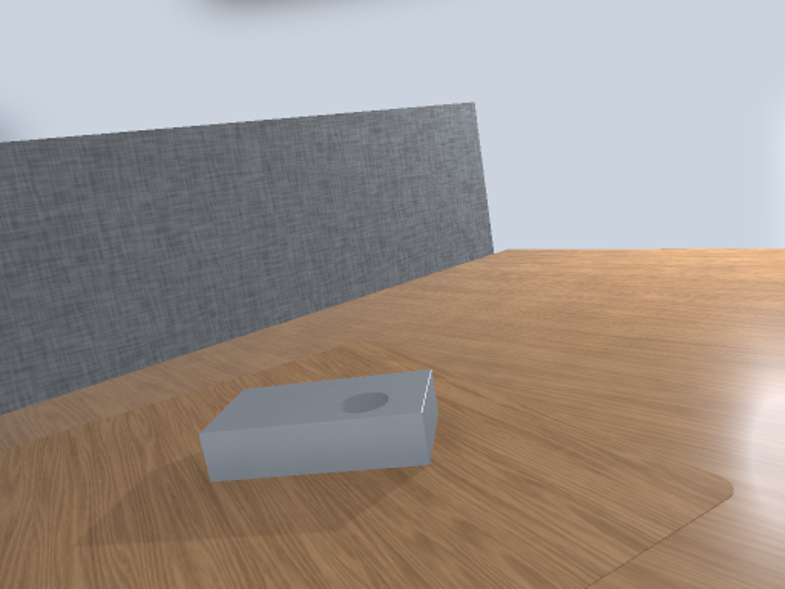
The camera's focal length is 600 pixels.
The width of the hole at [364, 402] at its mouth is 0.040 m.
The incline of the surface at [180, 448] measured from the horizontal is 0 deg.
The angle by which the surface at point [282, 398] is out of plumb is 90 deg.
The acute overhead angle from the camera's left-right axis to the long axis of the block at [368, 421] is 8 deg.
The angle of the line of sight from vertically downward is 78 deg.
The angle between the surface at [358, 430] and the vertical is 0 deg.
